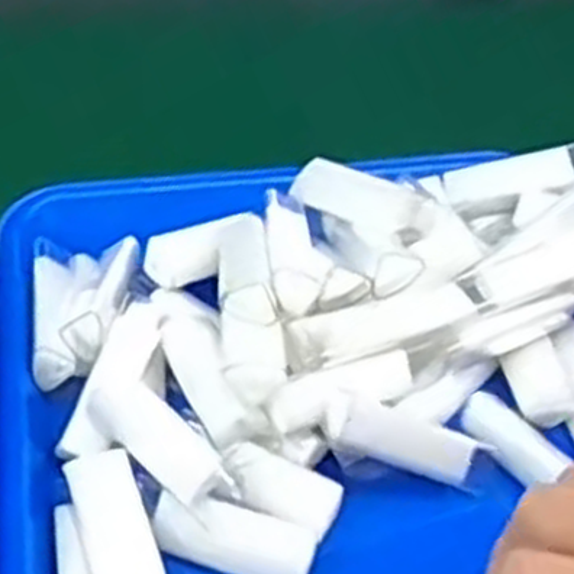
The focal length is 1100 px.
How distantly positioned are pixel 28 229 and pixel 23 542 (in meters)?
0.143

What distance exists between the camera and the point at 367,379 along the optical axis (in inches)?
15.93

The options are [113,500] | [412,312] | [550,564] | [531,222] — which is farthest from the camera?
[531,222]

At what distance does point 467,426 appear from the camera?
418 millimetres

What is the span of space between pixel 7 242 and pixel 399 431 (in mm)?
173

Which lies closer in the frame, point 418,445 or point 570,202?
point 418,445

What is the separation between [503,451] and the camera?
0.414 meters

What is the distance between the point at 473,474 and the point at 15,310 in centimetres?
18.2

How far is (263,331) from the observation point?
0.407m

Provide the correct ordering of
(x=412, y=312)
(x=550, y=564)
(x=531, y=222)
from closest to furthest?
(x=550, y=564), (x=412, y=312), (x=531, y=222)

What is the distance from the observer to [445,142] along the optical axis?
2.649 m

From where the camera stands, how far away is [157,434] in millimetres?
385

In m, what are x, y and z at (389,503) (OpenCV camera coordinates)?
(0.036, 0.077, 0.400)

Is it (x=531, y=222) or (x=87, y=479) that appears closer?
(x=87, y=479)

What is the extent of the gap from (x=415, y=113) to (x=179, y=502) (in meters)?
2.296

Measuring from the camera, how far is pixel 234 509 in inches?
14.99

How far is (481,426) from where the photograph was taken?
1.362 ft

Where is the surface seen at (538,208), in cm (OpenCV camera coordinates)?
(10.4, -3.3, 46.5)

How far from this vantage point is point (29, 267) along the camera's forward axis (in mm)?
440

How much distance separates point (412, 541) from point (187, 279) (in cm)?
13.4

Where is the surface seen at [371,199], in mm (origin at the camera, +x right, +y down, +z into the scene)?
(35, -36, 458)

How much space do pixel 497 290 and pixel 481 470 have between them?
0.266 feet

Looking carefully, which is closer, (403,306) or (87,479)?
(87,479)
